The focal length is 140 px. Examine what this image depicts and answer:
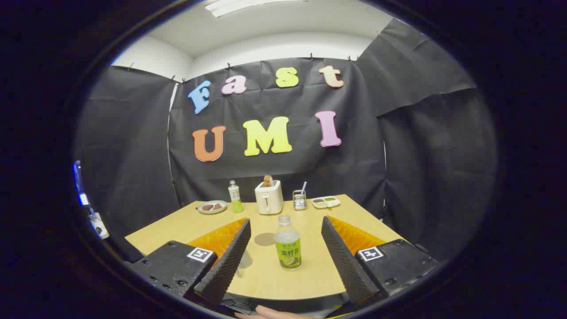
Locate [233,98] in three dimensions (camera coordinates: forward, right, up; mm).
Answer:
(997, -445, 602)

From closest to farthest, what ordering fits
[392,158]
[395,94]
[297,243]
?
1. [297,243]
2. [395,94]
3. [392,158]

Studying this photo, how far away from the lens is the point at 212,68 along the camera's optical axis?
1036mm

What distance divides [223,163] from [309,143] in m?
0.65

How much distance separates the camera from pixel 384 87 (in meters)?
0.73

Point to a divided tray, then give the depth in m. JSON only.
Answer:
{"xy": [325, 202], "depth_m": 0.756}

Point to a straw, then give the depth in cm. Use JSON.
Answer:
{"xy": [304, 187], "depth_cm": 82.8}

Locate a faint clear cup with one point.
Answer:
(242, 261)

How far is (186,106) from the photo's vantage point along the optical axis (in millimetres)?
992

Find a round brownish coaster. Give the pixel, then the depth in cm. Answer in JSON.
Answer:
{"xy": [265, 239], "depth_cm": 45.1}

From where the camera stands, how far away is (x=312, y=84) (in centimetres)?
98.8

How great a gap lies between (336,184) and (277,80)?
105.0 cm

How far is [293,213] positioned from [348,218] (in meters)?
0.27

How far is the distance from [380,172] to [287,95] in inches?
39.06

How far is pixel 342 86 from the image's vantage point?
97.6 cm

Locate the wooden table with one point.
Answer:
(310,274)

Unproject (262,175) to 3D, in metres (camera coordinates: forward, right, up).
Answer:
(0.976, -0.177, -0.100)

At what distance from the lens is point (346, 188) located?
96.6 cm

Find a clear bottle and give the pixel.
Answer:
(288, 245)

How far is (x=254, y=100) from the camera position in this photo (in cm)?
99.5

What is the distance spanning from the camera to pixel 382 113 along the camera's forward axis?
85.4 cm

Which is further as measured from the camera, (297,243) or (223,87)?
(223,87)
